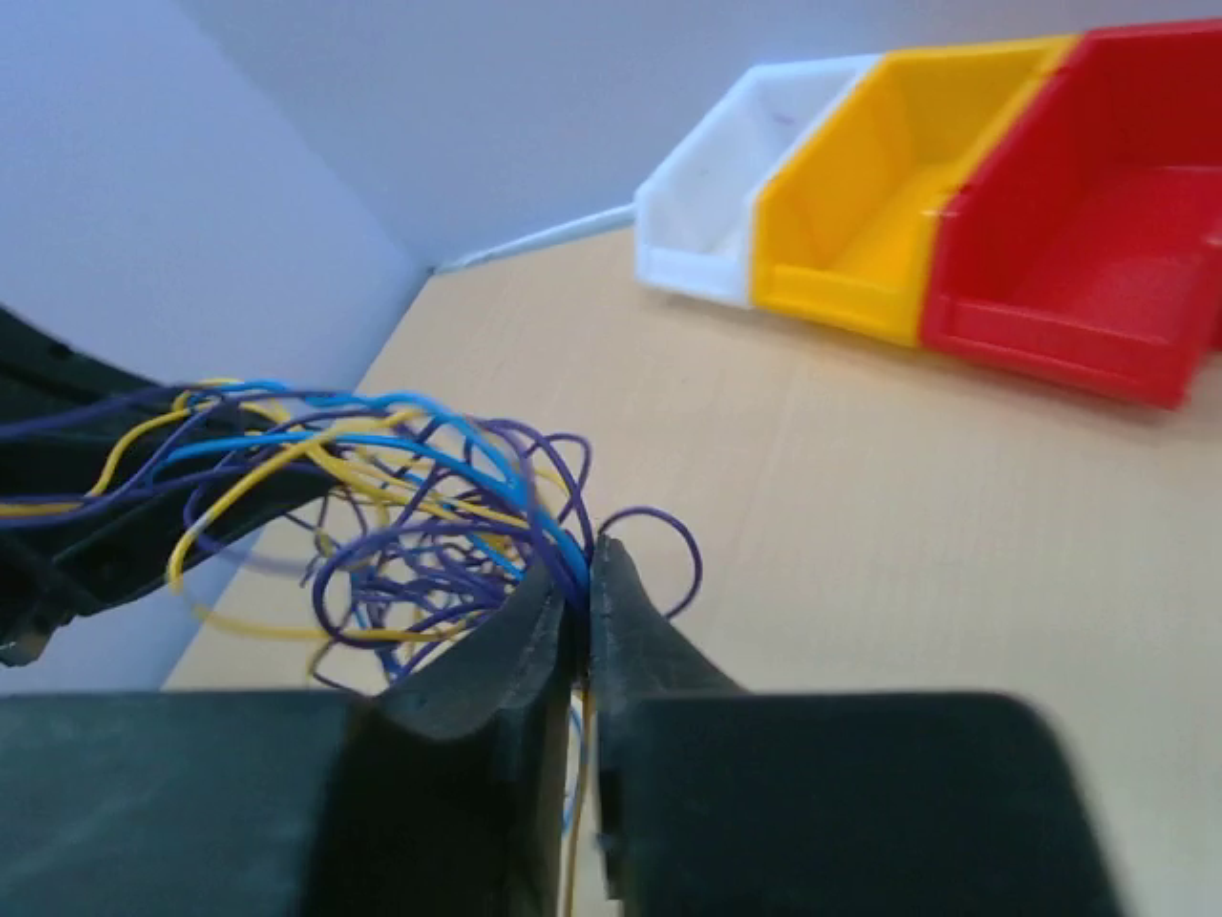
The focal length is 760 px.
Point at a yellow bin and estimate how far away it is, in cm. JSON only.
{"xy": [846, 214], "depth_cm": 48.7}
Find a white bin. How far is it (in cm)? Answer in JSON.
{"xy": [697, 199], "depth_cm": 56.2}
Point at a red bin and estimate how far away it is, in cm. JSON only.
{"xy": [1075, 272], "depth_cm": 39.1}
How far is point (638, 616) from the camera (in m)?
0.10
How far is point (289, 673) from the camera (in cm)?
53.8
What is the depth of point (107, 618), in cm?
66.4
